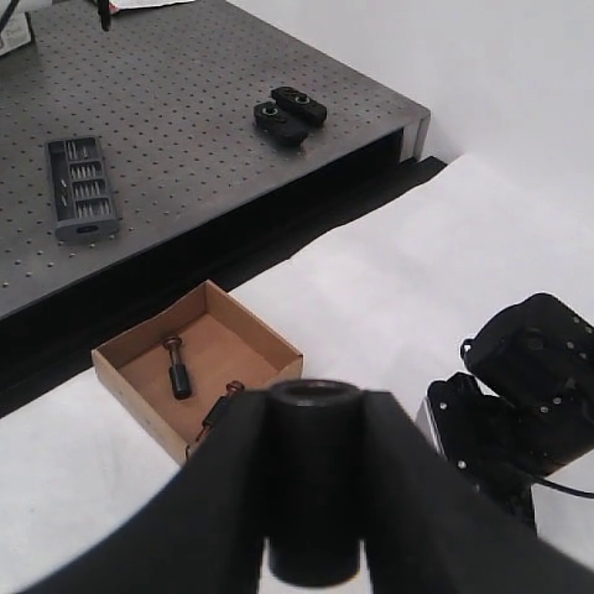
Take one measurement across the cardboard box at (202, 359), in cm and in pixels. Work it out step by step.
True size ≈ 15.5 cm
Edges: (130, 413), (257, 319)
Apparent size = √((257 - 130)² + (413 - 319)²) = 158 px
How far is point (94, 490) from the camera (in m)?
0.55
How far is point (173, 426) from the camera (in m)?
0.60
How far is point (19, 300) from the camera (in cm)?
62.4
